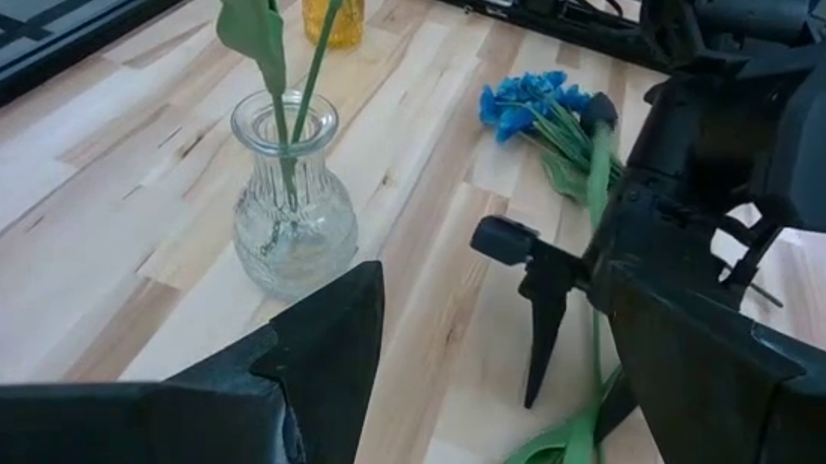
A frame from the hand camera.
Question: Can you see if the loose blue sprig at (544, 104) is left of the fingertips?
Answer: No

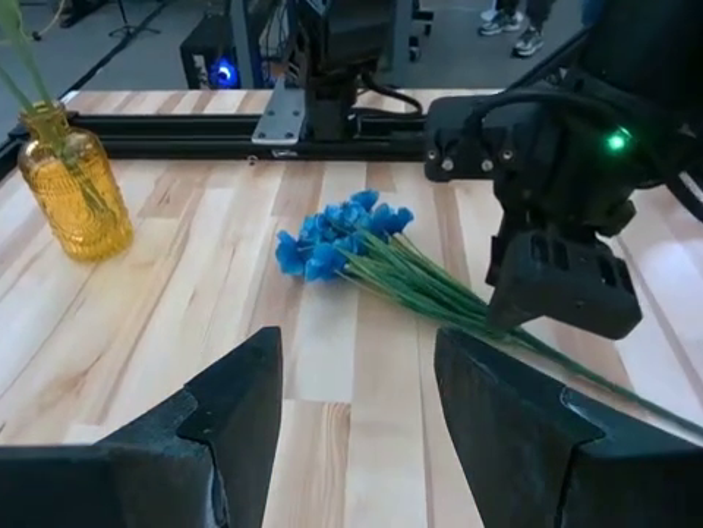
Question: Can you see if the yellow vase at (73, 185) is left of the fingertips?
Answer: Yes

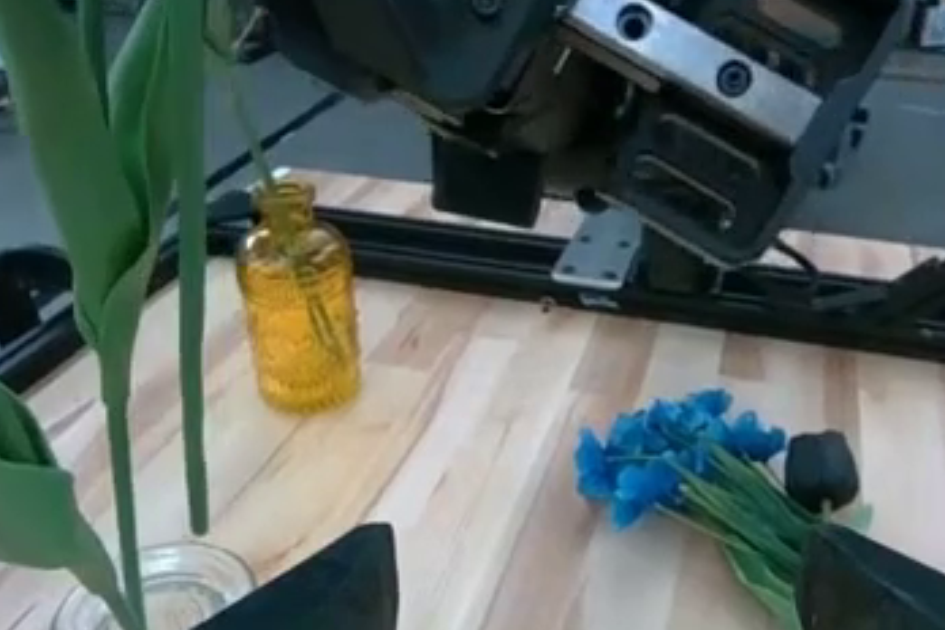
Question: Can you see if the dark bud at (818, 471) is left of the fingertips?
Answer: No

